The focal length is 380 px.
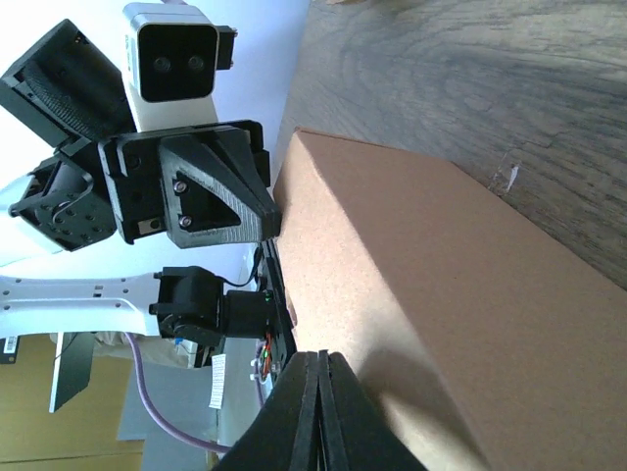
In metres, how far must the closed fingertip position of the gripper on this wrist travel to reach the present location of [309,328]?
0.04

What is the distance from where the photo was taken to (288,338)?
1.441ft

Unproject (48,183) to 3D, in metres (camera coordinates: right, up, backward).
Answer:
(-0.209, 0.042, -0.301)

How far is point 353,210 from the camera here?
4.88 inches

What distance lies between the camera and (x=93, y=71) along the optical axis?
0.792 ft

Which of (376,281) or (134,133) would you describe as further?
(134,133)

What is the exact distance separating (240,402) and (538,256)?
26.10 inches

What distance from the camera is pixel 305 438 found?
0.198 ft

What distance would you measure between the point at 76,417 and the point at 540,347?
142.95 inches

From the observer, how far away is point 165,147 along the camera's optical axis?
20.3cm

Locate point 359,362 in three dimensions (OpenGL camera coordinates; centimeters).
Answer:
(1.2, -3.3, -9.9)

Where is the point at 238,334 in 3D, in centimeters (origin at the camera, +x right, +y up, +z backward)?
(-9.4, -12.6, -48.9)

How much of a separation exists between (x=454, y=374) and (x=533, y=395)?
1.5 cm

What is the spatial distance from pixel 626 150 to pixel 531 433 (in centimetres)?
11.4

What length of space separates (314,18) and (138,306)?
0.44 meters

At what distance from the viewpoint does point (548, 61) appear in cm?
16.2

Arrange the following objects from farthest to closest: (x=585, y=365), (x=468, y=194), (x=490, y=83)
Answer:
(x=490, y=83), (x=468, y=194), (x=585, y=365)

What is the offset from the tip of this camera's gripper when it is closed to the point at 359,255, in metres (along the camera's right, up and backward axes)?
(0.012, 0.029, -0.013)

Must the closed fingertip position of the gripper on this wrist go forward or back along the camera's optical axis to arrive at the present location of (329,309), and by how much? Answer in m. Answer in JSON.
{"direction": "forward", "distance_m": 0.026}

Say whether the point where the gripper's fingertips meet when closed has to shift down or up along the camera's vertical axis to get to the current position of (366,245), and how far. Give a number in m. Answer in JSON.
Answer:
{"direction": "up", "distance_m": 0.032}

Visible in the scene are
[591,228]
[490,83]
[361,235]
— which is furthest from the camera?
[490,83]

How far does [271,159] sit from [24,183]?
16.38 inches

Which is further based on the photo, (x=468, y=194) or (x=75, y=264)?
(x=75, y=264)

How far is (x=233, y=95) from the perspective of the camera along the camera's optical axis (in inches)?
25.97

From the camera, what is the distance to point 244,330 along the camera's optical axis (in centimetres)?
48.8

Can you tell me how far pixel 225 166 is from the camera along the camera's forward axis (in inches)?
7.85

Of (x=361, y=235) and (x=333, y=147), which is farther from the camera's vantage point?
(x=333, y=147)
